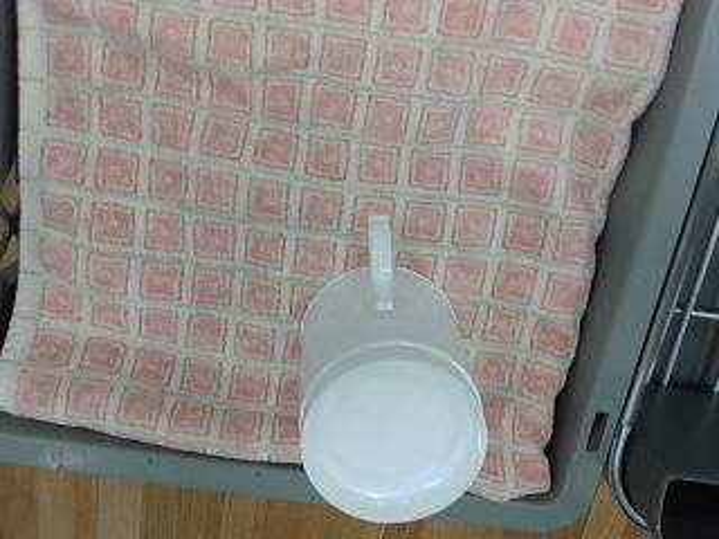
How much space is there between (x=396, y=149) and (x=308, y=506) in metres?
0.274

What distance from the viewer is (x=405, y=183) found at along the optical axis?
29.2 cm

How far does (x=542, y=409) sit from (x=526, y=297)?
53 millimetres

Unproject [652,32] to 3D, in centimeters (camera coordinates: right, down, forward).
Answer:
(10.7, -9.0, 26.4)

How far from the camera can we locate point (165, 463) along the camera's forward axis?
0.305m

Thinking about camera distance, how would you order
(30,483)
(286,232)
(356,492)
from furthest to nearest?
(30,483) > (286,232) > (356,492)

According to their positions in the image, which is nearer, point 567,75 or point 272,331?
point 567,75

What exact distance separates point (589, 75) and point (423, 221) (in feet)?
0.288

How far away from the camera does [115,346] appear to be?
12.50 inches

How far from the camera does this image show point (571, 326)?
0.305 m

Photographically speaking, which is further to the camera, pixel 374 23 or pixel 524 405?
pixel 524 405

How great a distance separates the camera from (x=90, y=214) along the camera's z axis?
0.970ft

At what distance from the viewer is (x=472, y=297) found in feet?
1.012

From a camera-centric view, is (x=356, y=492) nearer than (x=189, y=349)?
Yes

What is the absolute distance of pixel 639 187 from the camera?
280 millimetres

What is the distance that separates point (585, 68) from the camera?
0.894 ft

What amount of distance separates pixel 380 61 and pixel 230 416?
0.168 m

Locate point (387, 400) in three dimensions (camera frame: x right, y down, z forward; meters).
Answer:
(0.006, 0.046, 0.236)

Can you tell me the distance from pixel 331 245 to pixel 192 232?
2.40 inches

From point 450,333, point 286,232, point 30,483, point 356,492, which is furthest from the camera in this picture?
point 30,483

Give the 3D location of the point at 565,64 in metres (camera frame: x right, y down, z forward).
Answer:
(0.077, -0.081, 0.273)

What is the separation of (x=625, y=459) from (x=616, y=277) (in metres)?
0.084

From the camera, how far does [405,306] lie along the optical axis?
264 millimetres
